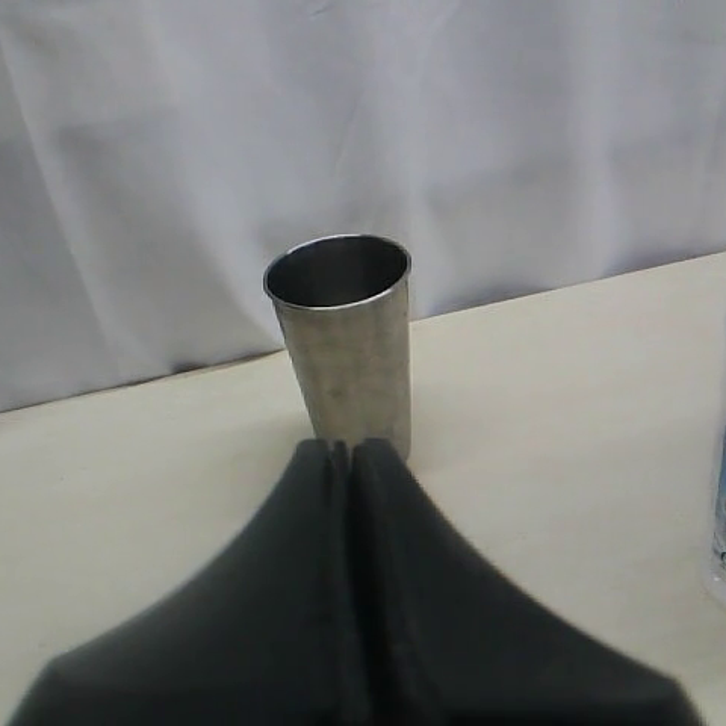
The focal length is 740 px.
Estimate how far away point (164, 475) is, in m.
0.542
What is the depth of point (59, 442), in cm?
59.2
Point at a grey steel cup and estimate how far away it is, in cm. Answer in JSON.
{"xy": [336, 291], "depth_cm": 51.1}
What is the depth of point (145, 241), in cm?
56.8
